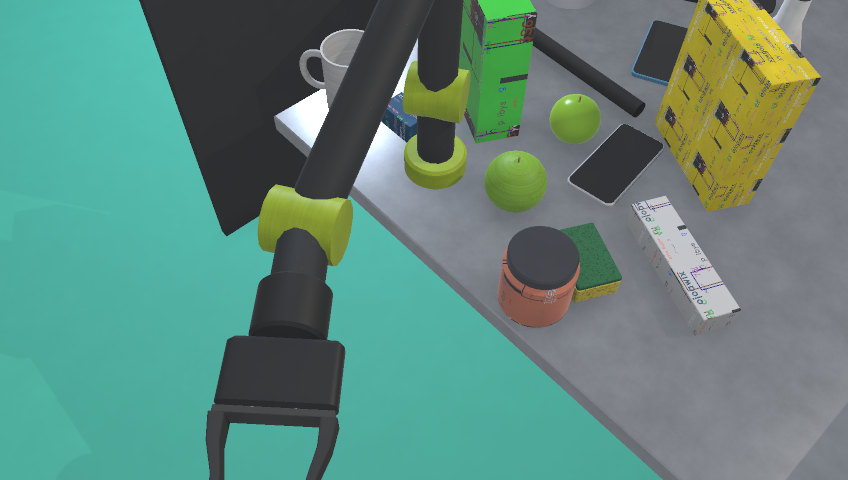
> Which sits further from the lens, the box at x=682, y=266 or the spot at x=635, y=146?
spot at x=635, y=146
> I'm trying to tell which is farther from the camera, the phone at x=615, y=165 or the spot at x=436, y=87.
phone at x=615, y=165
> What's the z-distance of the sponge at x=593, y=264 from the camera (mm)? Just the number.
872
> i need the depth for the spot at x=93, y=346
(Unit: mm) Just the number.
1549
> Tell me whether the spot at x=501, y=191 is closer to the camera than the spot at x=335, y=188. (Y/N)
N.
